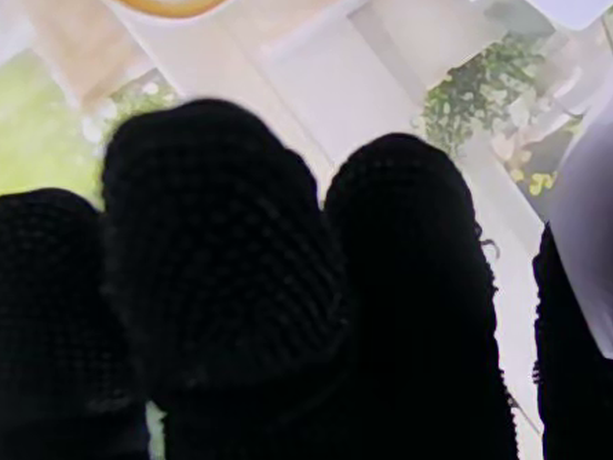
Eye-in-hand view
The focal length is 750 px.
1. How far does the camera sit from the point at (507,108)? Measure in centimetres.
46.8 cm
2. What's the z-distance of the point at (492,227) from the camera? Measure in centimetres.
46.0 cm
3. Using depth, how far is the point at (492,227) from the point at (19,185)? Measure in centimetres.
27.7 cm
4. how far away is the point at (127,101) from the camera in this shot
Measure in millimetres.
460 mm
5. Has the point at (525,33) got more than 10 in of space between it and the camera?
Yes
